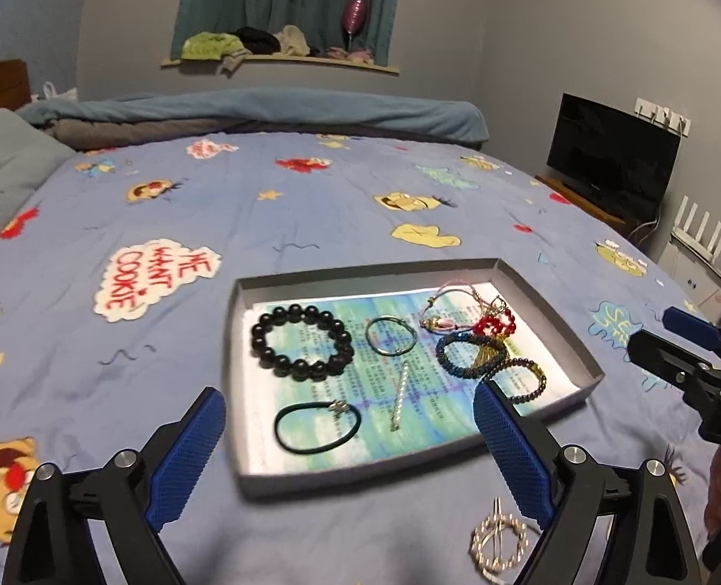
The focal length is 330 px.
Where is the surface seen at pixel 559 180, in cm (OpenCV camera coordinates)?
(110.2, -62.2, 149.7)

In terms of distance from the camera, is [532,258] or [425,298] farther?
[532,258]

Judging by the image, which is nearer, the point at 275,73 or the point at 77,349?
the point at 77,349

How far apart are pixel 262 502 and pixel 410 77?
256.7 centimetres

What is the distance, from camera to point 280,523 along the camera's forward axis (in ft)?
0.50

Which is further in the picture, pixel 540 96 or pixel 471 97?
pixel 471 97

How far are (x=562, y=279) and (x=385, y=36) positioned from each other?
2.26m

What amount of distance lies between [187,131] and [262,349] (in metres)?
0.96

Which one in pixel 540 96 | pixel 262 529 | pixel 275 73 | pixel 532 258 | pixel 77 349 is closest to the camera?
pixel 262 529

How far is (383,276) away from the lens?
13.15 inches

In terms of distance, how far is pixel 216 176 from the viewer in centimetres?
60.2

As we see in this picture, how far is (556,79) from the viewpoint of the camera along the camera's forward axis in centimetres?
137.6

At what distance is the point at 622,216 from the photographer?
3.691 feet

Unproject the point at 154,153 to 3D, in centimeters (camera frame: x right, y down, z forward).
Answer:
(-55.6, -38.4, 70.8)

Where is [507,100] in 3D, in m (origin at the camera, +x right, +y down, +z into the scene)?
(1.024, -1.328, 1.828)

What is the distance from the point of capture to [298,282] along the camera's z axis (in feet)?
1.01

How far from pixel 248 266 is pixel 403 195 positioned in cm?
35.3

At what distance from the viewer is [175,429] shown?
0.08 metres

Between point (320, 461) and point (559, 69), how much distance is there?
86.20 inches

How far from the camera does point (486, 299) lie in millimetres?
353

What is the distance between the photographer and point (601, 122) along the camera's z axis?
110.7 centimetres

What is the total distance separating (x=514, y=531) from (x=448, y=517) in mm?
47

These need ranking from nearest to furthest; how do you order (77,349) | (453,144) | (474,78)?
(77,349) < (453,144) < (474,78)
